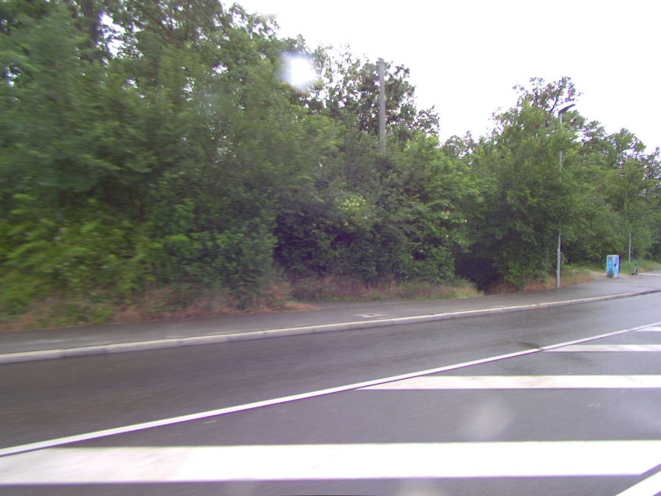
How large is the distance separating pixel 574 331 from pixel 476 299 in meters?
4.85

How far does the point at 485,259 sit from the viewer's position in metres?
22.1

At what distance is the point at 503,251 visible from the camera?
19.3 m

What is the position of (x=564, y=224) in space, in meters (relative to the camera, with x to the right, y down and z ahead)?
(9.92, -0.95, 17.25)

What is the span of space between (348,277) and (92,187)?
8.71 meters

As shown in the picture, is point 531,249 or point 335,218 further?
point 531,249

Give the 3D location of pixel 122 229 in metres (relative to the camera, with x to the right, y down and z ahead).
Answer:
(-4.77, -0.41, 9.36)

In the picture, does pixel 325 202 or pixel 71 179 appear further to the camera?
pixel 325 202

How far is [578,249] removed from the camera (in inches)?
1504

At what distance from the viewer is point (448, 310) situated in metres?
10.4

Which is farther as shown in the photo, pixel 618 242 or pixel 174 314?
pixel 618 242

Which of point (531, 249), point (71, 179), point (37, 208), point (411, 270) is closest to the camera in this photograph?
point (71, 179)

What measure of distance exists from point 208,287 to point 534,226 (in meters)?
15.5

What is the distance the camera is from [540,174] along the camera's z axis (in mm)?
16503

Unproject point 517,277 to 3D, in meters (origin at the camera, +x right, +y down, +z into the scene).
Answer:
(8.75, 1.33, 18.99)

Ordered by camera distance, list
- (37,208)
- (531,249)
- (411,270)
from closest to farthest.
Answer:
1. (37,208)
2. (411,270)
3. (531,249)

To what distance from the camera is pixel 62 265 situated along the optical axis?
8.37 m

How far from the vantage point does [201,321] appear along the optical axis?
9.98m

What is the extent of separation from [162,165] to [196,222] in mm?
1504

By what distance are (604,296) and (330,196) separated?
10.8 meters

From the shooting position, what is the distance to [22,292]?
826 cm

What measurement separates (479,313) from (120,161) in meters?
9.42

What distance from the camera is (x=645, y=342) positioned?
7.20 metres
